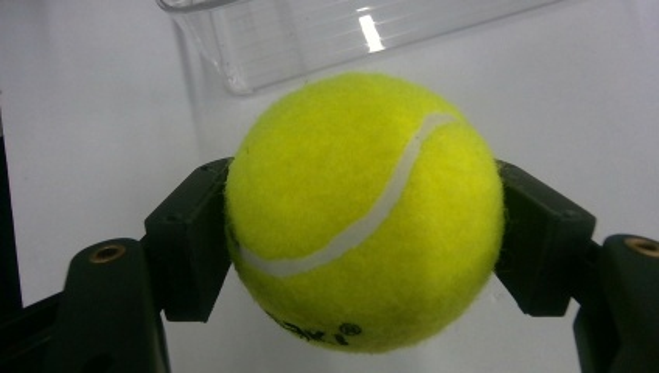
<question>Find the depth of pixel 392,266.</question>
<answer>64 millimeters from the camera.</answer>
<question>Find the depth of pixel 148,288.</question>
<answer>61 millimeters from the camera.</answer>
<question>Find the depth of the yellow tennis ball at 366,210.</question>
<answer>65 millimeters from the camera.</answer>
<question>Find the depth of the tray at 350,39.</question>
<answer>203 millimeters from the camera.</answer>
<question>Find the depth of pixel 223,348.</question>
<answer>178 millimeters from the camera.</answer>
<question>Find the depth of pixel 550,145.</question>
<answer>185 millimeters from the camera.</answer>
